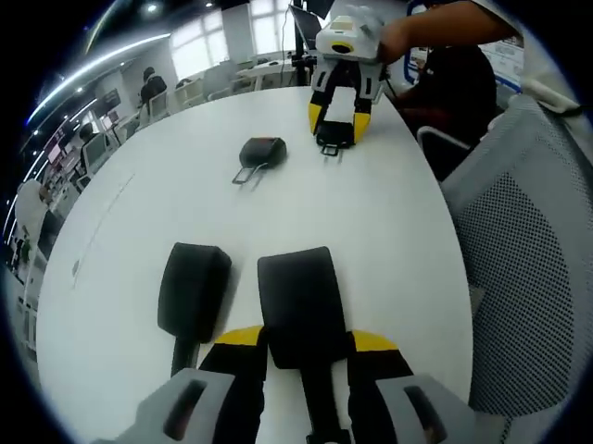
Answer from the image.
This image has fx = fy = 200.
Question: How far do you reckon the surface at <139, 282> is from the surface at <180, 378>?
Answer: 17.2 cm

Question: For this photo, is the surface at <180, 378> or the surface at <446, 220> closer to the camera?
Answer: The surface at <180, 378>

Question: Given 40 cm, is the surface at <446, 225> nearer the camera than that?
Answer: Yes

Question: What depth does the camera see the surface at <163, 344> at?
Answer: 12.0 cm

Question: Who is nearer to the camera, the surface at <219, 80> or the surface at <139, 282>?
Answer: The surface at <139, 282>

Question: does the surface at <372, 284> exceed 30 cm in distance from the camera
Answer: No

